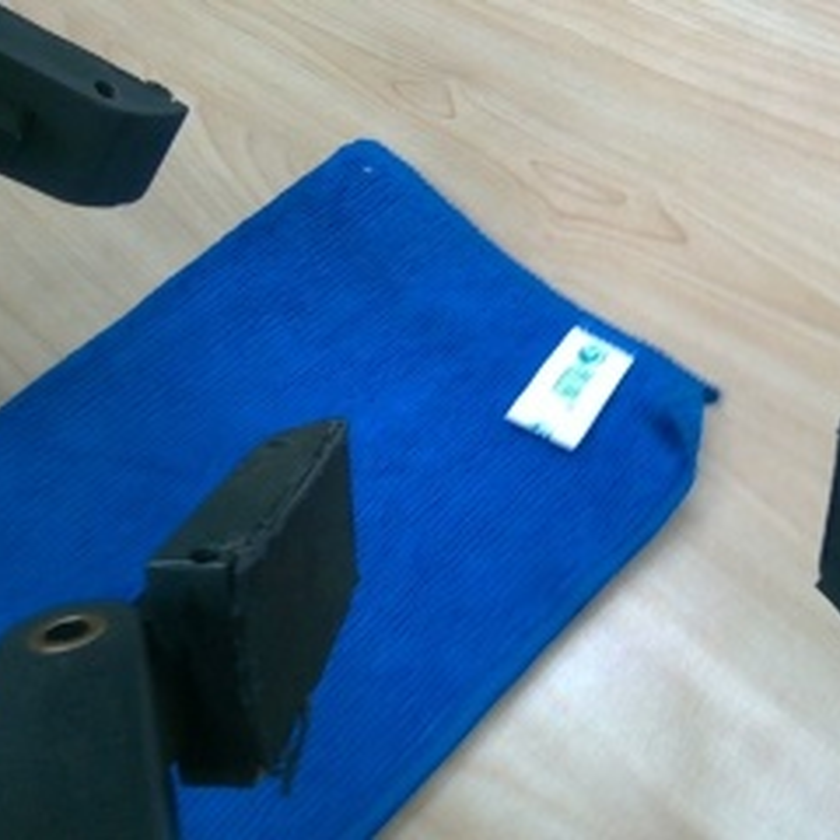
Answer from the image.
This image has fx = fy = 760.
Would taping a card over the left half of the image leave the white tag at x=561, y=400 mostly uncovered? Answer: Yes
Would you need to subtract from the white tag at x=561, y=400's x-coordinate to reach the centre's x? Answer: Yes
